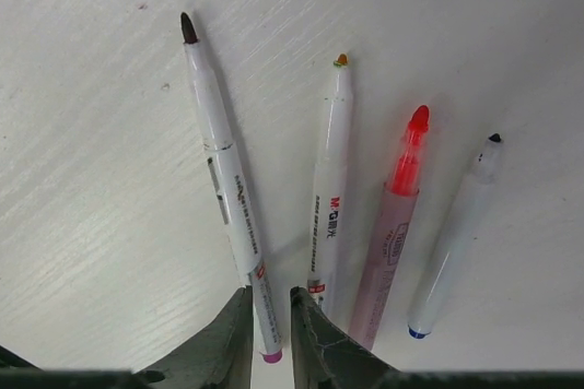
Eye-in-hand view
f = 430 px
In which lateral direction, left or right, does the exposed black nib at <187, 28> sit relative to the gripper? Left.
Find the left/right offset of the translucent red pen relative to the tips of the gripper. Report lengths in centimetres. Right: 3.9 cm.
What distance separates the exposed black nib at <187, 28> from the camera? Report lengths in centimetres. 11.0 cm.
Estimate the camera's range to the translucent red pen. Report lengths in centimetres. 12.9 cm.
